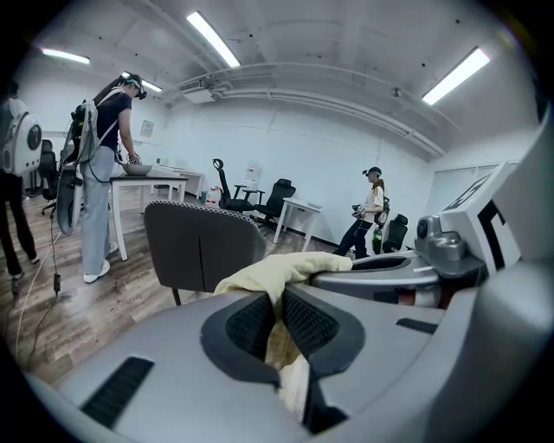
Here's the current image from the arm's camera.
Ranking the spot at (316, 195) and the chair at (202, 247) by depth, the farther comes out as the spot at (316, 195).
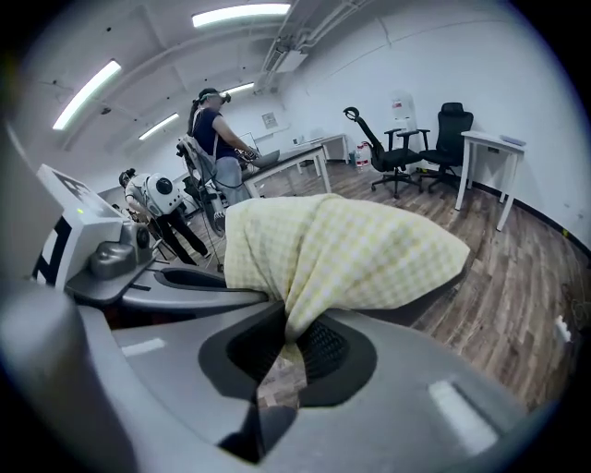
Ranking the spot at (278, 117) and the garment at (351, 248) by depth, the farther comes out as the spot at (278, 117).
